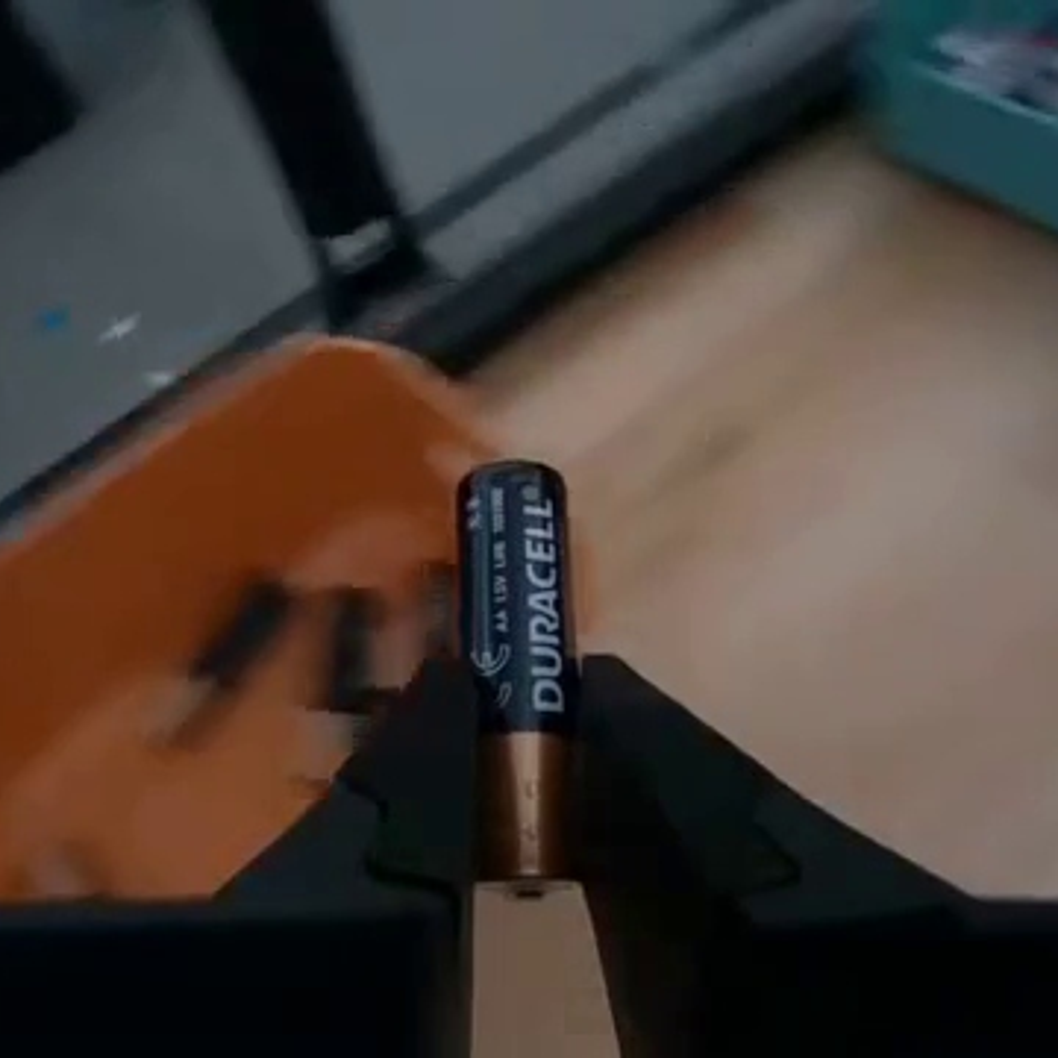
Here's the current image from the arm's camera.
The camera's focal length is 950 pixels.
I'm curious how wide the black-and-copper cylindrical Duracell battery is. (in cm)
Answer: approximately 1.0 cm
How long is the black-and-copper cylindrical Duracell battery please? (in cm)
Answer: approximately 4.7 cm
The orange plastic bin — depth? (in cm)
Answer: approximately 23.4 cm
distance camera the black-and-copper cylindrical Duracell battery
(in cm)
Answer: approximately 9.8 cm
